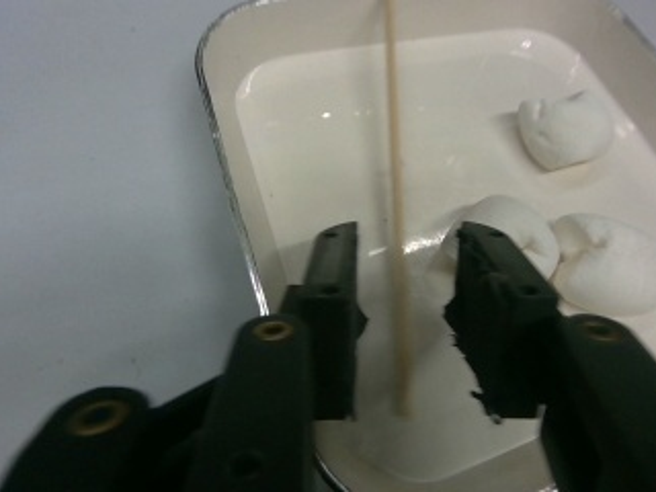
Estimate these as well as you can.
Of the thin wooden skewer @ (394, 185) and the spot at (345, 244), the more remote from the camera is the thin wooden skewer @ (394, 185).
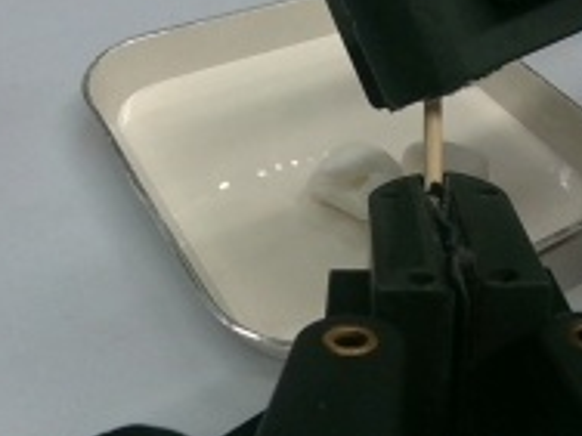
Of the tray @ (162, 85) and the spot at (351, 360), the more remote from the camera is the tray @ (162, 85).
